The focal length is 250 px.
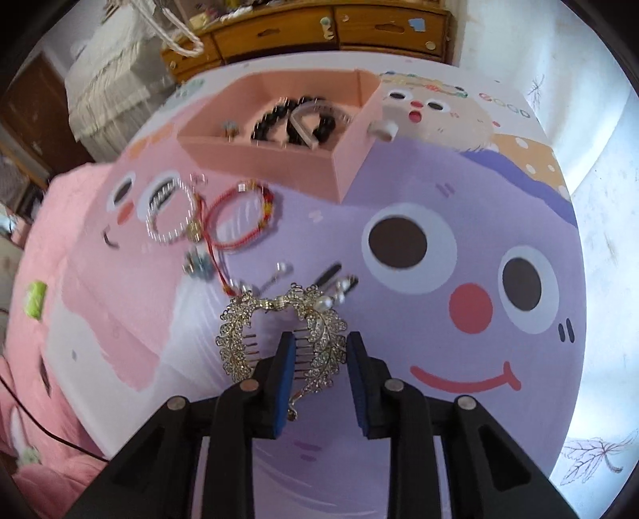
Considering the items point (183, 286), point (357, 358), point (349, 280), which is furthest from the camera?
point (183, 286)

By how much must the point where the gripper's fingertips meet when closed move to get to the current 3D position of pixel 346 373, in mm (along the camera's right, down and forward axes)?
(14, 22, 7)

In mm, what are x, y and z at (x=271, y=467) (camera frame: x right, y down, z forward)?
(-32, 126, 122)

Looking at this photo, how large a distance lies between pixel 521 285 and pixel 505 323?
33 mm

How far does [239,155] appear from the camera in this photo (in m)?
0.169

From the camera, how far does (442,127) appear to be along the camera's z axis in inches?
7.47

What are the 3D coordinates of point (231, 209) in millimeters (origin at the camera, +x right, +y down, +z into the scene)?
(-74, -55, 191)

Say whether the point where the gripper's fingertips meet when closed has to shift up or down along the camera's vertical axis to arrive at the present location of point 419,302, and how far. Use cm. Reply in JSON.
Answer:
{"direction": "up", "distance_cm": 2.0}

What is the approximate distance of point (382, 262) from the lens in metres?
0.155

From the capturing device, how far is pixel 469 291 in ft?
0.457

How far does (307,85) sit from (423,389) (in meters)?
0.294

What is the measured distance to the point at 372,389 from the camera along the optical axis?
0.075m

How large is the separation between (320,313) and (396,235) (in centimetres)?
7.6

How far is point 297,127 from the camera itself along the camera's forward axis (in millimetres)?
162

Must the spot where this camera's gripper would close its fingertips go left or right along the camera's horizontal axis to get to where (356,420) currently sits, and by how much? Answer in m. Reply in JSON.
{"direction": "right", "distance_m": 0.020}

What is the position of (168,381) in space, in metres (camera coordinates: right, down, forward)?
(-0.119, 0.083, 0.151)

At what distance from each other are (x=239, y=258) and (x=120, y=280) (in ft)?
0.502

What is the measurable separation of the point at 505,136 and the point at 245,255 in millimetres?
292

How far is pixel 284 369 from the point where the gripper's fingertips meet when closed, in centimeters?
4.6

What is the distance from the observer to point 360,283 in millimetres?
153

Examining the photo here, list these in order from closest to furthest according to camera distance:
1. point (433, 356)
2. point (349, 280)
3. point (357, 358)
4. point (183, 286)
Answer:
point (357, 358)
point (433, 356)
point (349, 280)
point (183, 286)

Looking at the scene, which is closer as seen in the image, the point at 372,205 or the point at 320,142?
the point at 372,205

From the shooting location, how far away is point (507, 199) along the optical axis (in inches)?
6.09

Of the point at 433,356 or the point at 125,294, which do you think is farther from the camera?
the point at 125,294

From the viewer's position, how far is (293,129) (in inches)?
6.60

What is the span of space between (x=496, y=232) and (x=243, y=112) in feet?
0.944

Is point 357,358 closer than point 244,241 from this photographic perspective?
Yes
